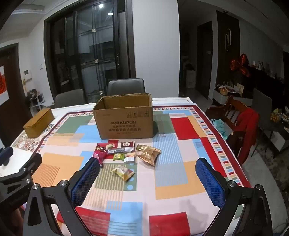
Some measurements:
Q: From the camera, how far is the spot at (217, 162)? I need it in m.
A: Approximately 0.341 m
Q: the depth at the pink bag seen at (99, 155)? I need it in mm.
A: Approximately 383 mm
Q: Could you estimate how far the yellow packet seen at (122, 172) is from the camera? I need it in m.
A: Approximately 0.318 m
